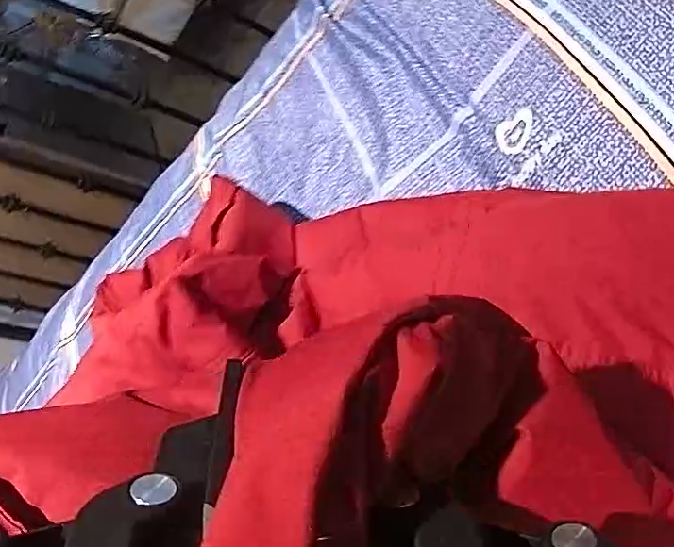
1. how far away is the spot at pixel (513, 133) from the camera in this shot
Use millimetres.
approx. 295 mm
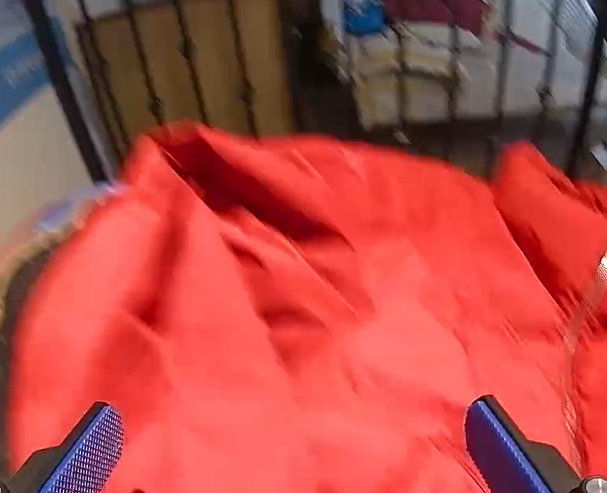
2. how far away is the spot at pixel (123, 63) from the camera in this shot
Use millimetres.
approx. 911 mm
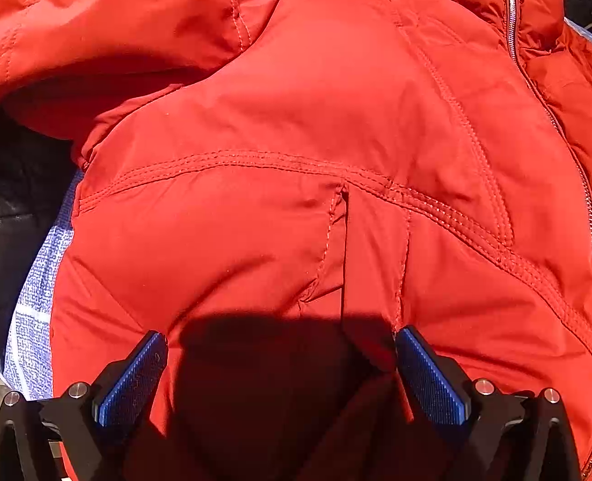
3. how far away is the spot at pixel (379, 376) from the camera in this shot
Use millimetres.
approx. 100 mm
